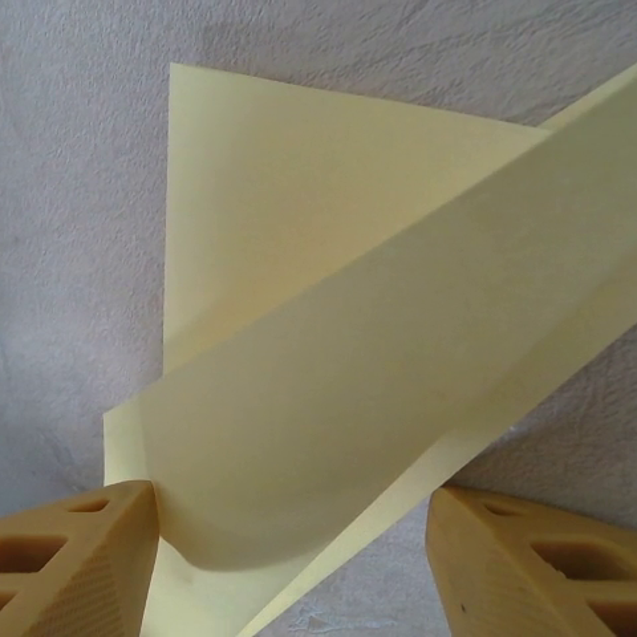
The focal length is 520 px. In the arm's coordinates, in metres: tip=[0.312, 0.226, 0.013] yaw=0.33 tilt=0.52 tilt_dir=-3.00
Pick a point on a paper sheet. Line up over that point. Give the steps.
Paper sheet: at (289, 425)
Where the gripper would land: (301, 503)
Gap right in the picture ~ -0.002 m
Gap up in the picture ~ 0.016 m
Picture right, in the arm's axes = (cos(yaw), sin(yaw)) = (cos(0.33), sin(0.33)) = (0.946, 0.324)
Picture up, in the arm's axes = (-sin(yaw), cos(yaw)) = (-0.324, 0.946)
Move = gap right * picture right + gap up * picture up = -0.002 * (0.946, 0.324) + 0.016 * (-0.324, 0.946) = (-0.007, 0.014) m
Target = tip + move = (0.312, 0.226) + (-0.007, 0.014) = (0.305, 0.240) m
Distance to move = sqrt((-0.007)**2 + 0.014**2) = 0.016 m
Lined up to begin with (within 0.02 m)? 0.016 < 0.02, so yes
